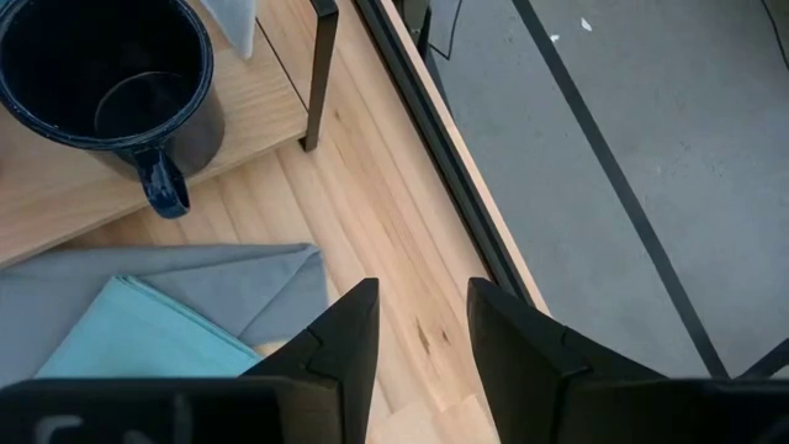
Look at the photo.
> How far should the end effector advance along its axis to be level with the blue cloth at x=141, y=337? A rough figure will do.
Approx. 14 cm.
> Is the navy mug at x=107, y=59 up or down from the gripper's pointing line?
For pointing at the navy mug at x=107, y=59, the required vertical shift in gripper coordinates is up.
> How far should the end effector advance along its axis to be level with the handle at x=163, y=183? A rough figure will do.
Approx. 12 cm.
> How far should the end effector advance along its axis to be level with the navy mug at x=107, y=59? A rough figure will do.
Approx. 19 cm.
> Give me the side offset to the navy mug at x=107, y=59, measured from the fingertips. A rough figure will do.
20 cm to the left, approximately.
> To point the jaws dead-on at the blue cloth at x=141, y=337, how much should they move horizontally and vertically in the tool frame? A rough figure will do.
It's 19 cm to the left and 12 cm down in the gripper's frame.
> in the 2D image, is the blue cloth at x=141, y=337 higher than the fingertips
No.
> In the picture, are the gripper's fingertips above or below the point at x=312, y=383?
The gripper's fingertips appear above the point at x=312, y=383 in the picture.
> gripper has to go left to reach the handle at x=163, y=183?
yes
